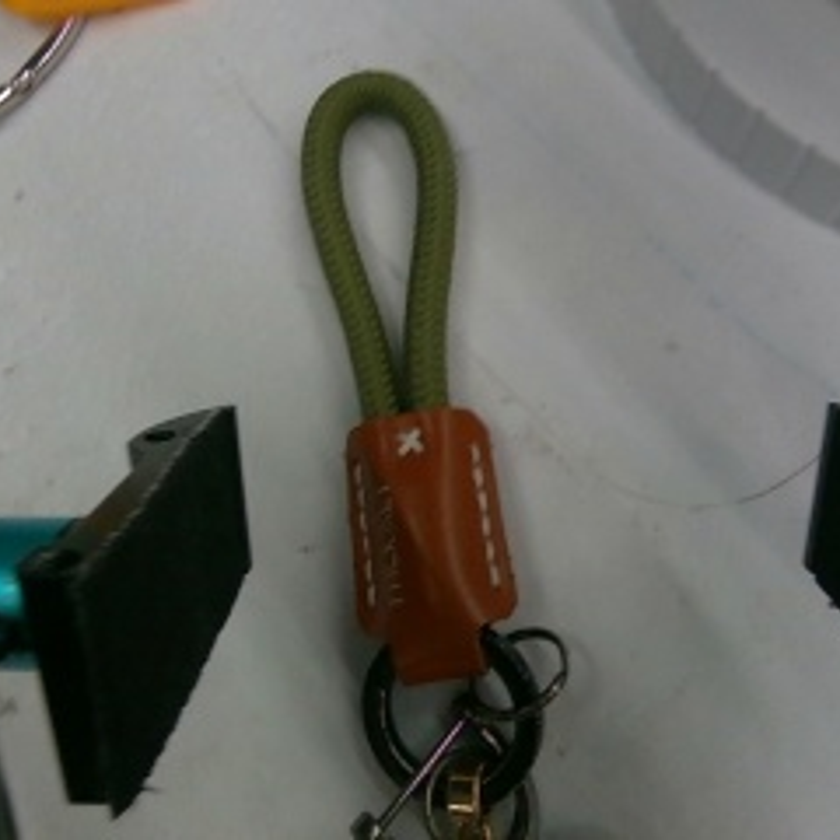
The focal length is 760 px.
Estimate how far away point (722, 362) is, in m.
0.126
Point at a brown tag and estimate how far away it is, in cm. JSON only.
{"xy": [435, 575], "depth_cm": 11.2}
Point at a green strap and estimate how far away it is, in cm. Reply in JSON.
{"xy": [379, 96], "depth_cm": 13.9}
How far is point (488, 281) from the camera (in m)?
0.134
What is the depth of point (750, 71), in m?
0.124
